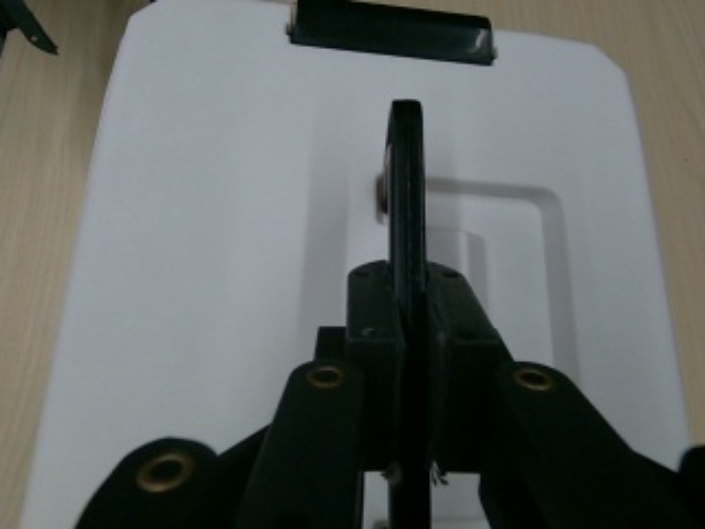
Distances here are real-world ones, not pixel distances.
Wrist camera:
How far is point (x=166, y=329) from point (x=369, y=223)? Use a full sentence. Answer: The vector from point (x=166, y=329) to point (x=369, y=223) has a length of 5.8 centimeters.
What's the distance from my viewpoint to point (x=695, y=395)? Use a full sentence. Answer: The picture puts point (x=695, y=395) at a depth of 29.1 centimeters.
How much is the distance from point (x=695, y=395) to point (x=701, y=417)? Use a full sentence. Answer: The distance from point (x=695, y=395) to point (x=701, y=417) is 1.3 centimeters.
